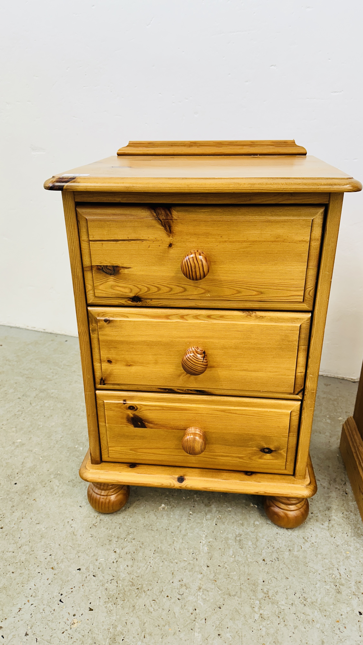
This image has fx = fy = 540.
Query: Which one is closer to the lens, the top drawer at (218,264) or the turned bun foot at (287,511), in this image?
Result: top drawer
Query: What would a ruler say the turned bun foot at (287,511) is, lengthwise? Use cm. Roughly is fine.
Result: 8
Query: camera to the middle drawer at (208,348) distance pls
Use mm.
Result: 878
